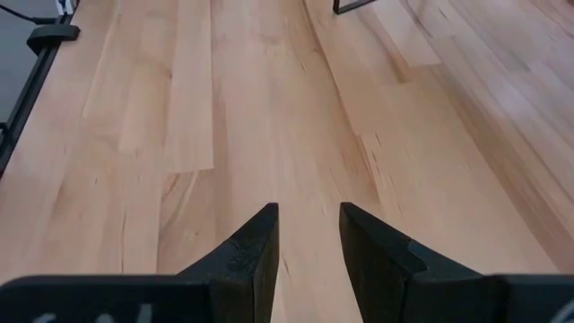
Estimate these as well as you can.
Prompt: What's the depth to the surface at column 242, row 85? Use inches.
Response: Approximately 13.0 inches.

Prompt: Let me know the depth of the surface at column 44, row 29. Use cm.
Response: 38.1 centimeters or so.

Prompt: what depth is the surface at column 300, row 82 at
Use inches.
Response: I'd say 13.1 inches.

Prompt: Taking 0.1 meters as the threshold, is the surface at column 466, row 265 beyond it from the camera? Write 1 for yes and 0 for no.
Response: 1

